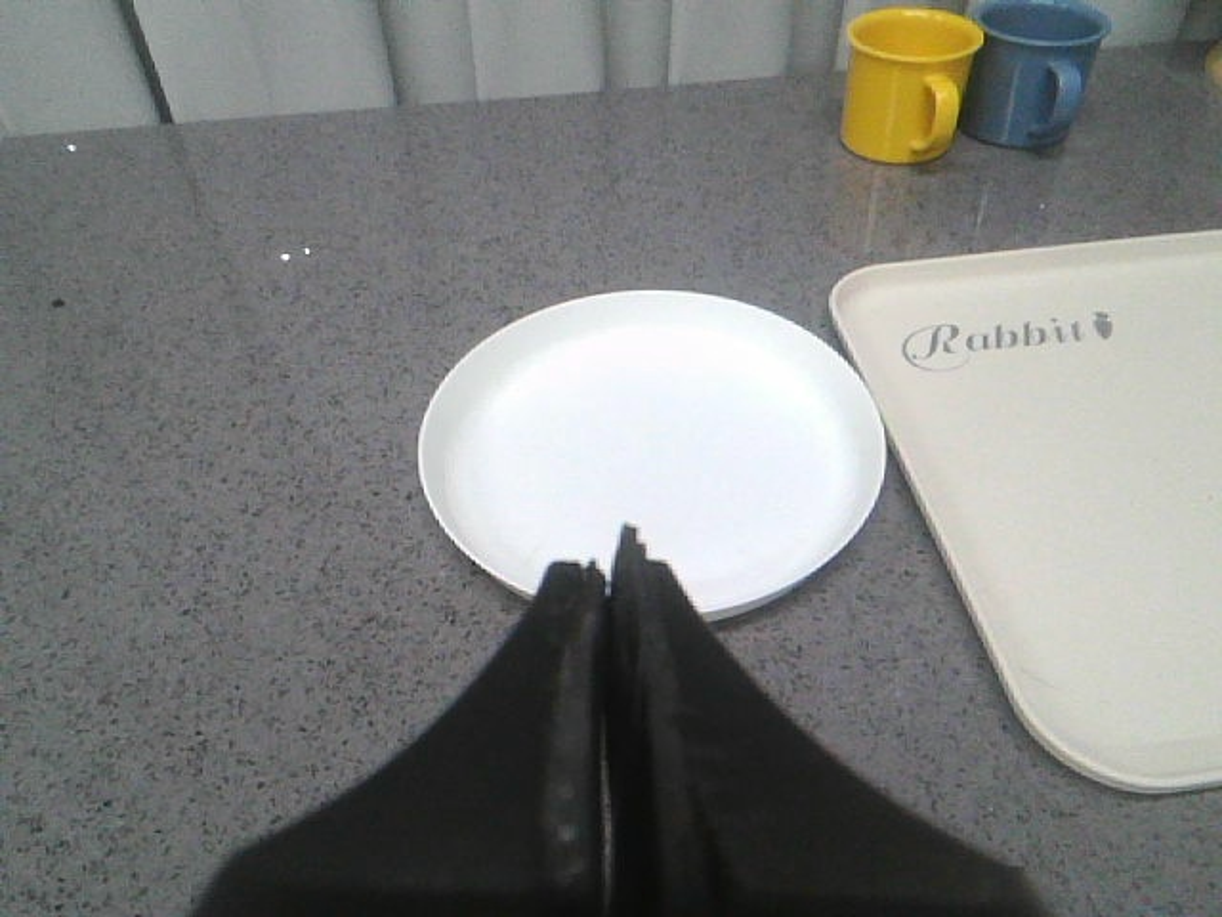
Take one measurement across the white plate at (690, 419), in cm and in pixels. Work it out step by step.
Actual span ≈ 18.4 cm
Edge pixels: (425, 419), (881, 479)
Span in the image = sqrt((881 - 425)^2 + (479 - 419)^2) = 460 px
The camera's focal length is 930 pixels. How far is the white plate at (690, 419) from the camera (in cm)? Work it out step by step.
Distance from the camera = focal length * actual span / span in the image = 930 * 18.4 / 460 = 37.2 cm
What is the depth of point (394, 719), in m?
0.309
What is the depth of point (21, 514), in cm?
38.3
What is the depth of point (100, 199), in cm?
57.8
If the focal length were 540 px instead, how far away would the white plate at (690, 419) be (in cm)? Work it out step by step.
Distance from the camera = focal length * actual span / span in the image = 540 * 18.4 / 460 = 21.6 cm
